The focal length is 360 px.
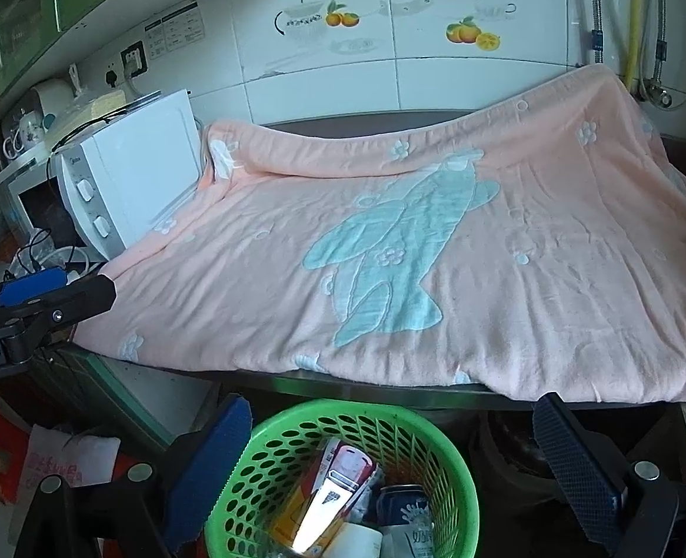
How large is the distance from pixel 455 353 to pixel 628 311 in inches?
8.66

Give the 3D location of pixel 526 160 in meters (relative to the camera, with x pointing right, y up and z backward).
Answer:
(0.332, 0.226, -0.585)

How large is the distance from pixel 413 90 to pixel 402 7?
6.80 inches

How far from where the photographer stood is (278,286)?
0.458 m

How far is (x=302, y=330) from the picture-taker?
37.3cm

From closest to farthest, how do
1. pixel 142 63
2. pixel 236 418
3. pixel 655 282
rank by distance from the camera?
pixel 236 418 < pixel 655 282 < pixel 142 63

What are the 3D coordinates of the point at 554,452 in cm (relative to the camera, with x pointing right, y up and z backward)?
(6.1, -5.1, -8.4)

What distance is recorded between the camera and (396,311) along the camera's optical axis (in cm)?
38.8

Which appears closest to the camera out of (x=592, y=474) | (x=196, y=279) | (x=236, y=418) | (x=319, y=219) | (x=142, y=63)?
(x=592, y=474)

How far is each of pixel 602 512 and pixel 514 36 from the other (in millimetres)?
713

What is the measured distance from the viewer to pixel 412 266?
1.459 feet

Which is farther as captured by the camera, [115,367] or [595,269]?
[115,367]

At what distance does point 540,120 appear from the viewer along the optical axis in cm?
51.9

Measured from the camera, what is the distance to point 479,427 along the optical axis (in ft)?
2.183

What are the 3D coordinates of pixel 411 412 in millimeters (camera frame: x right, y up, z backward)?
(69, -139, -354)

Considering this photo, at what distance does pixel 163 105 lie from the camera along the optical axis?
0.591 meters

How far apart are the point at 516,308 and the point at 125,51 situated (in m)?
1.029

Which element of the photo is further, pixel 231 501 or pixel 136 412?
pixel 136 412

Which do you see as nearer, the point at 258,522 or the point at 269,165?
the point at 258,522

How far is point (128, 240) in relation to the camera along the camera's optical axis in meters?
0.565

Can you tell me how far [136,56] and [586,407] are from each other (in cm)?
110.1

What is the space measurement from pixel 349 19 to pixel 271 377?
629 mm

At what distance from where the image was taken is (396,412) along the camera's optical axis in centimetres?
35.7
